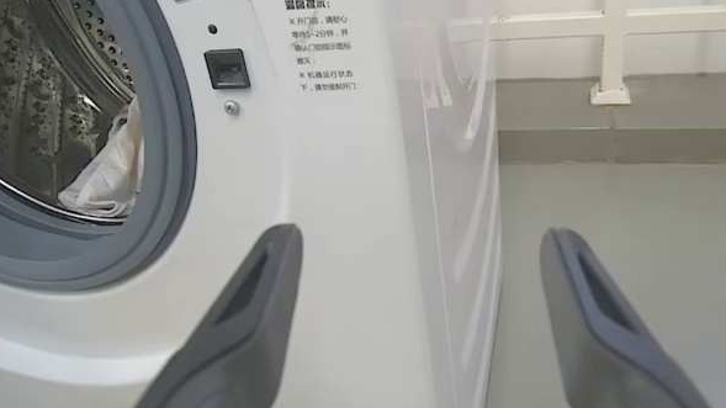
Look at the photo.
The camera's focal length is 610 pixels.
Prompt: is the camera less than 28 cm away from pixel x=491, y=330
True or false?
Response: false

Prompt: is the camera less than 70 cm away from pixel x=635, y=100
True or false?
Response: false

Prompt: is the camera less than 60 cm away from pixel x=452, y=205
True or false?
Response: true

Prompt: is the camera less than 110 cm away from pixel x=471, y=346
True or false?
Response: true

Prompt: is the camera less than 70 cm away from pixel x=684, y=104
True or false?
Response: false

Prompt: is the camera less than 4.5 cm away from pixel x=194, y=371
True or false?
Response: false

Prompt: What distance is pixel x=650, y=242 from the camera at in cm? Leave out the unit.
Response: 84.0

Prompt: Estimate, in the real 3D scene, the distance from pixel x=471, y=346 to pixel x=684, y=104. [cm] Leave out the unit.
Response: 78.8

